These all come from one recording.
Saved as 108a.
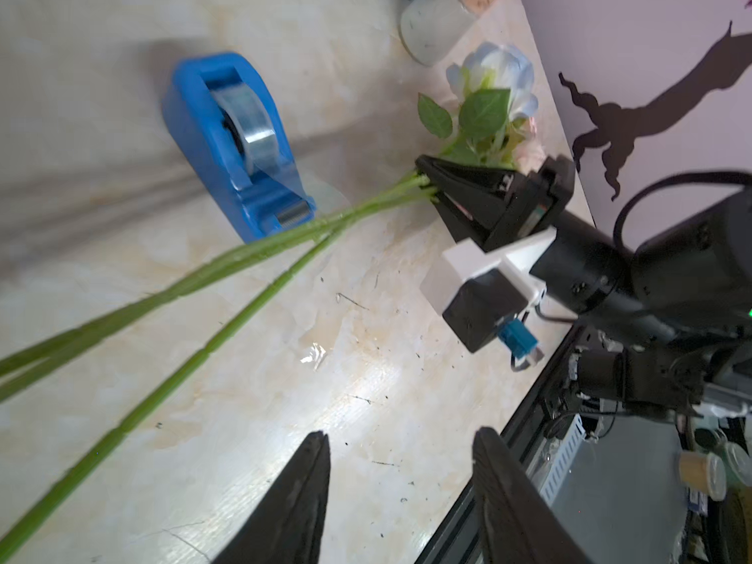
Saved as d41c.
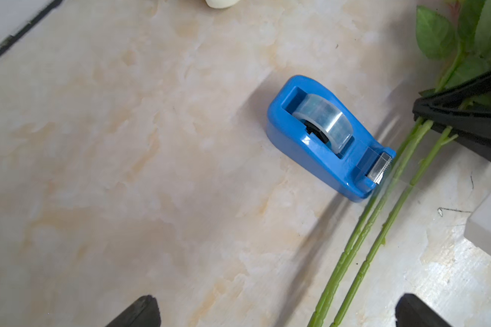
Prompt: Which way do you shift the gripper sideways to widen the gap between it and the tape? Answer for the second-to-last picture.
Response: right

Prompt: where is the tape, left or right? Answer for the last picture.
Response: right

